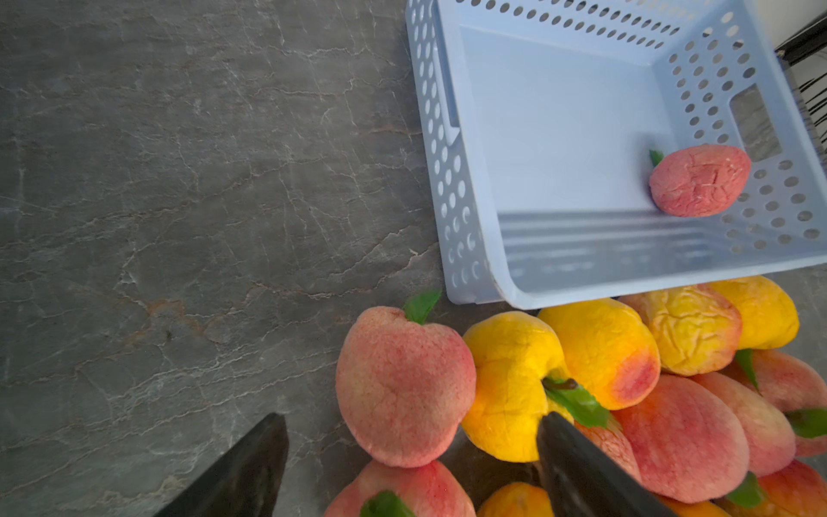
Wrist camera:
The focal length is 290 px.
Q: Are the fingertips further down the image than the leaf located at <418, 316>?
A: Yes.
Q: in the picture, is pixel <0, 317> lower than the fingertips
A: No.
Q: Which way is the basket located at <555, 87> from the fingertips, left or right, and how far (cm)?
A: My estimate is 14.3 cm right.
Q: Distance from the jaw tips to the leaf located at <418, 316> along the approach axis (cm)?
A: Roughly 5.9 cm ahead of the tips.
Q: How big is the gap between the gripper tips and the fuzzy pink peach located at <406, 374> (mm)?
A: 29 mm.
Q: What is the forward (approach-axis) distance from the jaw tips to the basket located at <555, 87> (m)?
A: Looks like 0.265 m.
